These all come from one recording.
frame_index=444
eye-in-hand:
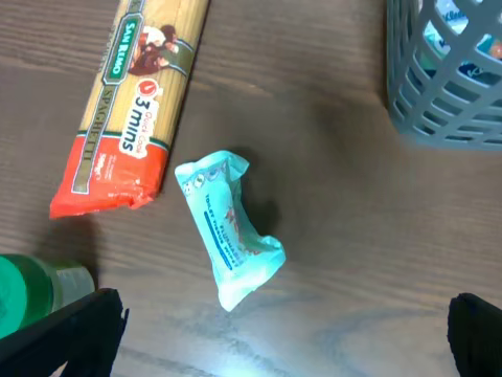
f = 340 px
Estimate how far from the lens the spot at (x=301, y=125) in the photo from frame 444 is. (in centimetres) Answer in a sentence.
The estimated depth of the spot at (x=301, y=125) in the photo from frame 444 from the camera is 32.8cm.
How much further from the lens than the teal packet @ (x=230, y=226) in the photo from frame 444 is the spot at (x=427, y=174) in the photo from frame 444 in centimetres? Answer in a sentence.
Relative to the teal packet @ (x=230, y=226) in the photo from frame 444, the spot at (x=427, y=174) in the photo from frame 444 is further back by 5.1cm.
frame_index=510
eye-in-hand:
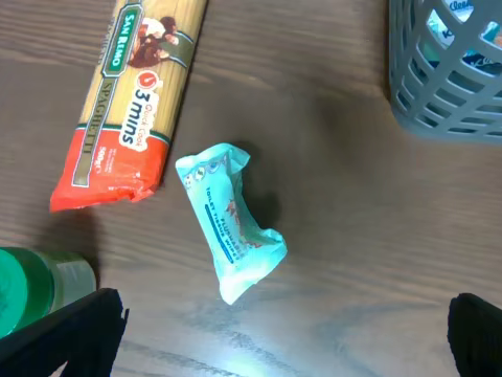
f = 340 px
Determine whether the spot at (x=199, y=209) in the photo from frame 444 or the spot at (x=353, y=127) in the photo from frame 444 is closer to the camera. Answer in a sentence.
Out of the spot at (x=199, y=209) in the photo from frame 444 and the spot at (x=353, y=127) in the photo from frame 444, closest to the camera is the spot at (x=199, y=209) in the photo from frame 444.
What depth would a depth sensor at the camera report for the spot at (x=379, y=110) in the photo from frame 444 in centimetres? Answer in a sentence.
From the lens, the spot at (x=379, y=110) in the photo from frame 444 is about 32.3cm away.
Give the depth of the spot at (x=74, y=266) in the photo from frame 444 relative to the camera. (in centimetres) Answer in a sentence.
The range from the camera to the spot at (x=74, y=266) in the photo from frame 444 is 29.6cm.
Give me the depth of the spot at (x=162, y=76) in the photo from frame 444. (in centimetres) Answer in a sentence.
The distance from the camera to the spot at (x=162, y=76) in the photo from frame 444 is 32.2cm.
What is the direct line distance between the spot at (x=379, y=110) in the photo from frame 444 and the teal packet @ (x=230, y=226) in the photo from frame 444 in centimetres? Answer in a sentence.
The distance of the spot at (x=379, y=110) in the photo from frame 444 from the teal packet @ (x=230, y=226) in the photo from frame 444 is about 19.0cm.
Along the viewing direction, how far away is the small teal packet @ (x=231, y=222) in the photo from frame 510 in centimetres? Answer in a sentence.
The small teal packet @ (x=231, y=222) in the photo from frame 510 appears at a camera distance of 25.0cm.
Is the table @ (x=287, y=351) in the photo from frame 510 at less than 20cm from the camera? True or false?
False.
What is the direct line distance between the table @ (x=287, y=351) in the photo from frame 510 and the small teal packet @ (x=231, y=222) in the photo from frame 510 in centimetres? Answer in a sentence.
The distance of the table @ (x=287, y=351) in the photo from frame 510 from the small teal packet @ (x=231, y=222) in the photo from frame 510 is about 12.2cm.
